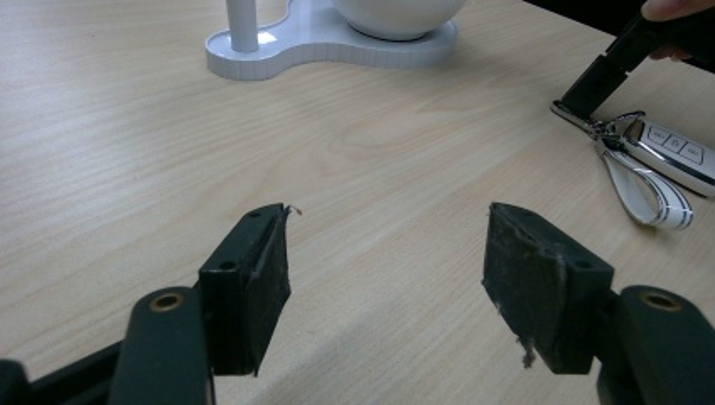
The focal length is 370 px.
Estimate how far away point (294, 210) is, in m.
0.185
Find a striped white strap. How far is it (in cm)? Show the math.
Location: (661, 211)
Opposite edges: (625, 209), (651, 171)
Span in pixels = sqrt((651 - 625)**2 + (209 - 171)**2) = 46 px
Actual span ~ 2.5 cm
Distance = focal length * actual span / span in pixels = 370 * 2.5 / 46 = 20.1 cm
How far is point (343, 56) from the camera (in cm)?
30.3
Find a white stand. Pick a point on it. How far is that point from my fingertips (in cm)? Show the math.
Where the fingertips would meet: pixel (388, 227), depth ~ 11.4 cm
White stand: pixel (311, 37), depth ~ 29.8 cm
Ahead = object depth - fingertip depth = 29.8 - 11.4 = 18.4 cm
Right of the fingertips ~ -4.7 cm
Down from the fingertips ~ -14.2 cm
Straight-line distance = sqrt(ahead**2 + right**2 + down**2) = sqrt(18.4**2 + (-4.7)**2 + (-14.2)**2) = 23.7 cm
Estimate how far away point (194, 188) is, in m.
0.187
